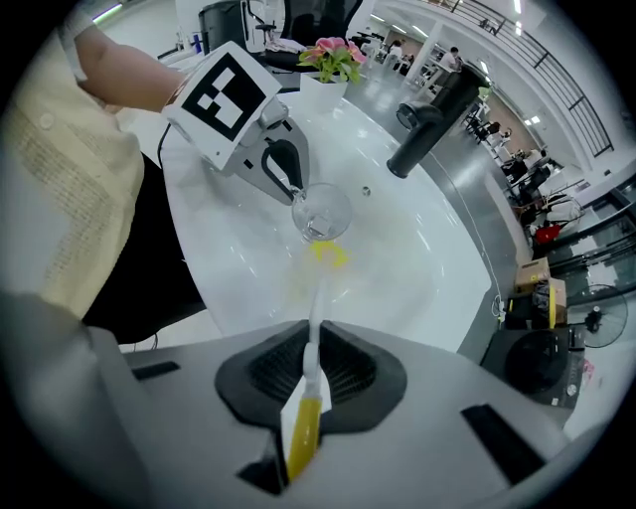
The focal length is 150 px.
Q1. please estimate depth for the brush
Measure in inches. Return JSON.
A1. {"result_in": 3.9}

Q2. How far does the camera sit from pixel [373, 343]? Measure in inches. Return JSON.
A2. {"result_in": 2.8}

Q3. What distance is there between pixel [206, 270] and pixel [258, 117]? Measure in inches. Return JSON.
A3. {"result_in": 6.4}

